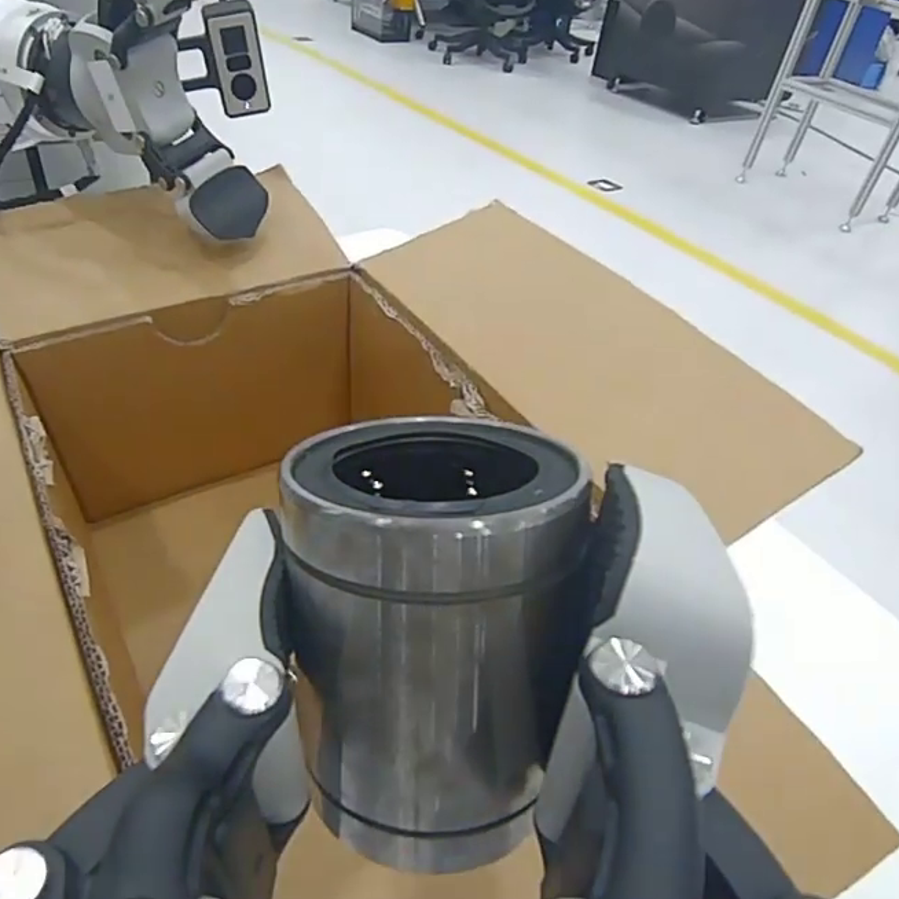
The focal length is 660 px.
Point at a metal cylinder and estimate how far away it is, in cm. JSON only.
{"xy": [436, 543], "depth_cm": 8.6}
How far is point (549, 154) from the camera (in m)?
2.962
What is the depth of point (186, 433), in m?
0.470
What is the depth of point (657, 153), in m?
3.113
